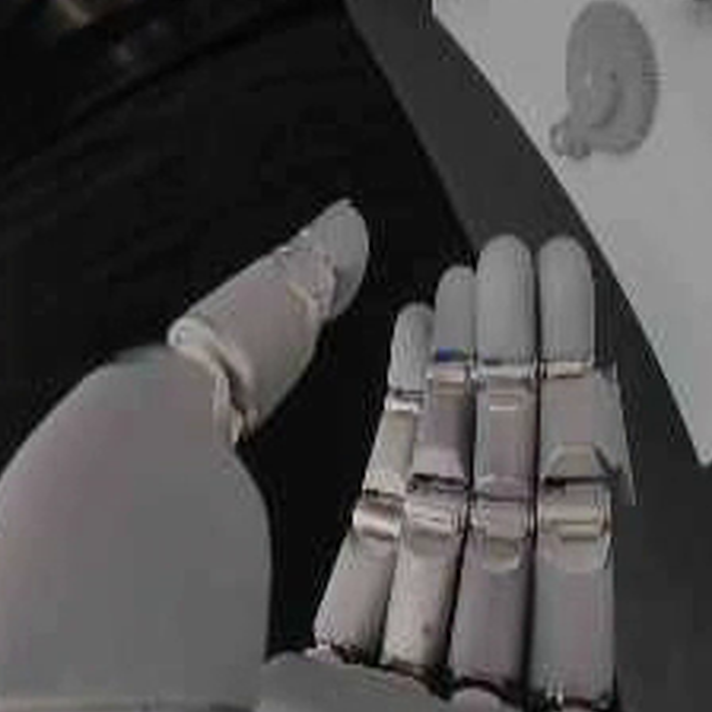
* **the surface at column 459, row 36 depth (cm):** 35.0
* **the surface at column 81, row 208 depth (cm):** 99.4
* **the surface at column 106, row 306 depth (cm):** 85.6
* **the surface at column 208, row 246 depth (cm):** 89.4
